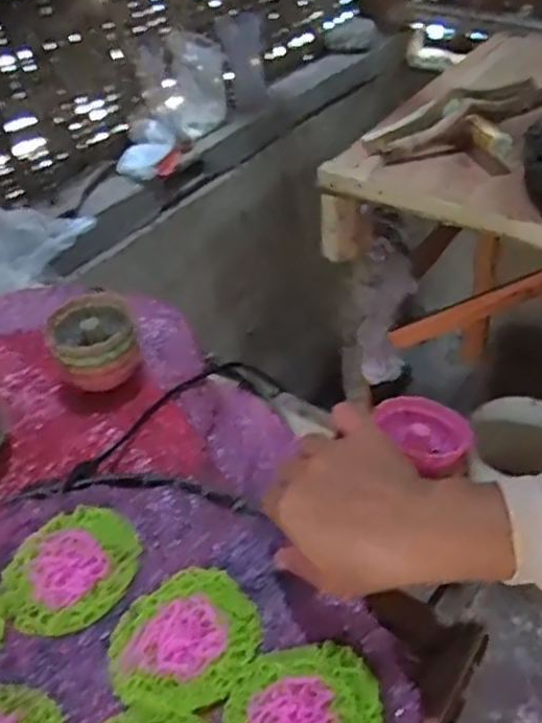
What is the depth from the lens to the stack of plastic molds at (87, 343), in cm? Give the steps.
Opposite edges: (93, 293), (93, 393)
Physical size parallel to the image plane ≈ 7.5 cm
Size in the image = 393 - 293 = 100 px
Focal length ≈ 740 px
Depth = focal length · physical size / size in the image = 740 · 7.5 / 100 = 55.5 cm
